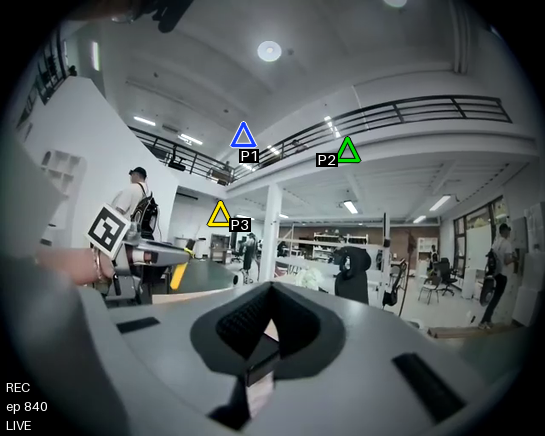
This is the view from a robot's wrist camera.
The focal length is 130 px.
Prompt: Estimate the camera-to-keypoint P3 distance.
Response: About 5.64 m.

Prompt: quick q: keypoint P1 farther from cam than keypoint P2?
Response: Yes.

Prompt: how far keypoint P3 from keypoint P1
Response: About 3.75 m.

